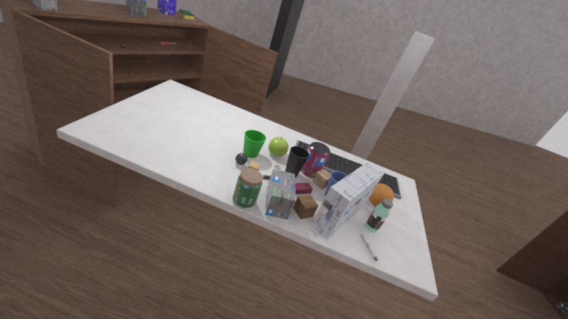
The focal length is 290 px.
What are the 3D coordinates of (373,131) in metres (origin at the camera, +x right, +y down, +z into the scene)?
(0.666, -0.205, 2.173)

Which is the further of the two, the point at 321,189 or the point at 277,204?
the point at 321,189

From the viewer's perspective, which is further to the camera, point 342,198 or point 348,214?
point 348,214

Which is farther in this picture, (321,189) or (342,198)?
(321,189)

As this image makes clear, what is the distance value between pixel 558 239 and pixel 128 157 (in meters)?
2.317

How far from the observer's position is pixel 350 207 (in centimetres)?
78.3

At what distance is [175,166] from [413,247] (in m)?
0.757

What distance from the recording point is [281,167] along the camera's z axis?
1.025 meters

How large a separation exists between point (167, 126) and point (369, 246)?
0.766m

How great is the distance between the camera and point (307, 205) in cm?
83.2

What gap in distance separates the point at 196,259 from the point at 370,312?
0.891 m

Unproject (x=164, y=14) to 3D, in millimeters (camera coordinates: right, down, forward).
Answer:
(-675, -822, 1655)

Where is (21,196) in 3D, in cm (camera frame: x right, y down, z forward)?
(-124.3, 17.5, 138.5)

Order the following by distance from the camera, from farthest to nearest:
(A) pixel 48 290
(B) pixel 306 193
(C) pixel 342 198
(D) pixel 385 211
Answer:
(A) pixel 48 290
(B) pixel 306 193
(D) pixel 385 211
(C) pixel 342 198

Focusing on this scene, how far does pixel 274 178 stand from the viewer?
0.838 metres

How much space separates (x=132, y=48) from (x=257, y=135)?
99.9 centimetres

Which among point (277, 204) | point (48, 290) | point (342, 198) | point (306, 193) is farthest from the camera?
point (48, 290)

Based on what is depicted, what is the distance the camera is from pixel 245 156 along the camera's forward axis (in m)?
0.950

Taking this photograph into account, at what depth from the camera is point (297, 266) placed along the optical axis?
5.023ft

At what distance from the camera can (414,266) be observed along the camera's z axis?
83.0 cm

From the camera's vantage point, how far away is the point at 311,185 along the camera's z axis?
994 millimetres

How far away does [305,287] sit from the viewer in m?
1.447

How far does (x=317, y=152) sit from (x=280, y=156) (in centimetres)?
15.3
